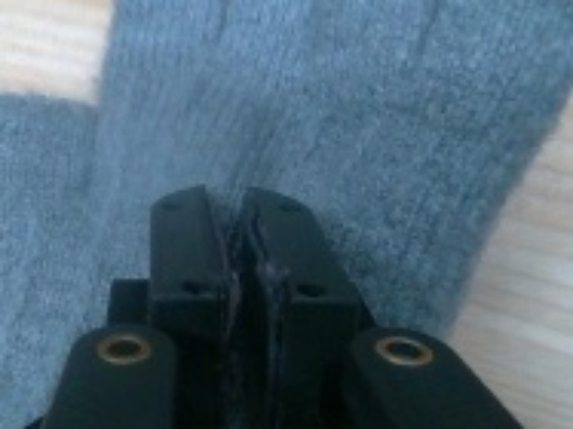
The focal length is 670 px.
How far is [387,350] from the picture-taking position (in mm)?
73

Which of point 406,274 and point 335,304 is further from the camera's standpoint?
point 406,274

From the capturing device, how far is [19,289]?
0.117m

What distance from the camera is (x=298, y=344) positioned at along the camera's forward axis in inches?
2.88

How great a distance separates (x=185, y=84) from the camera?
11.7 centimetres

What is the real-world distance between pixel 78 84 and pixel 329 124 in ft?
0.282

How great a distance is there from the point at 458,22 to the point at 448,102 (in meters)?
0.013

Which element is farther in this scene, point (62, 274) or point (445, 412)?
point (62, 274)

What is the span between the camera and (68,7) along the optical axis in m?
0.177

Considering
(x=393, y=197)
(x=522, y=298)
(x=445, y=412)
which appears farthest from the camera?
(x=522, y=298)

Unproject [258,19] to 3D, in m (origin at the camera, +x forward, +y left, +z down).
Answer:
(0.117, 0.005, -0.034)

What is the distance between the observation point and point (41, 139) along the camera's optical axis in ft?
0.393

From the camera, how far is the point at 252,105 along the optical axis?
112 millimetres

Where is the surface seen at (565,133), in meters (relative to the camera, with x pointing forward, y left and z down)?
(0.153, -0.057, -0.017)

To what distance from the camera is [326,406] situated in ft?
0.248

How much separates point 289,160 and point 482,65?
0.105ft

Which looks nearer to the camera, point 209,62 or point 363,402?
point 363,402

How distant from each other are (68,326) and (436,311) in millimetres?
62

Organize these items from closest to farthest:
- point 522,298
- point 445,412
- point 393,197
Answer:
point 445,412 → point 393,197 → point 522,298

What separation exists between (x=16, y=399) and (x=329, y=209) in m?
0.063

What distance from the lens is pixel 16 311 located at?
0.384ft

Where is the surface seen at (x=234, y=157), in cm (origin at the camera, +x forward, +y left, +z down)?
(10.9, 0.9, -0.9)

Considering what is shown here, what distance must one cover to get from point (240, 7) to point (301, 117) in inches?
1.03
